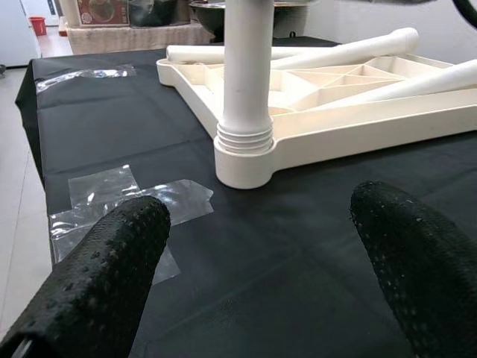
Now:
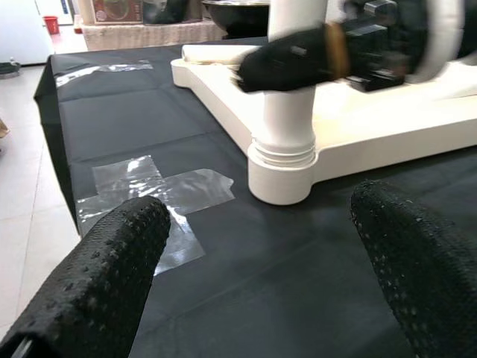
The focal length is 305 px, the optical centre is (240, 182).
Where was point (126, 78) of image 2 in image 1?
[109, 84]
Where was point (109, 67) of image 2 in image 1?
[92, 72]
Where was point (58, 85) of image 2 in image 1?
[38, 91]
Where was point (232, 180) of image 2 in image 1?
[211, 191]
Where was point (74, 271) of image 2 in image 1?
on the gripper
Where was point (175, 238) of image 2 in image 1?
hidden
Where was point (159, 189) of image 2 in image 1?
hidden
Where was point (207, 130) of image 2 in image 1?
[189, 139]
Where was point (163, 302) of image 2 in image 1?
hidden
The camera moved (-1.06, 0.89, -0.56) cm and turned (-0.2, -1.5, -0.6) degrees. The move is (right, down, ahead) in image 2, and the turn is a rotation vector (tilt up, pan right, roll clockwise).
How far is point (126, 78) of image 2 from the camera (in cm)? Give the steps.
In image 1: (109, 84)
Lens distortion: small
Without the rotation = (109, 84) rotated by (0.2, 1.5, 0.6) degrees = (119, 83)
Shift in x = 119 − 126 = -7 px, too small to triangulate
Estimated depth ≈ 52.8 cm
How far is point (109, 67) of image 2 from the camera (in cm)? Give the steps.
In image 1: (92, 72)
Lens distortion: small
Without the rotation = (92, 72) rotated by (0.2, 1.5, 0.6) degrees = (103, 71)
Shift in x = 103 − 109 = -6 px, too small to triangulate
Estimated depth ≈ 57.7 cm
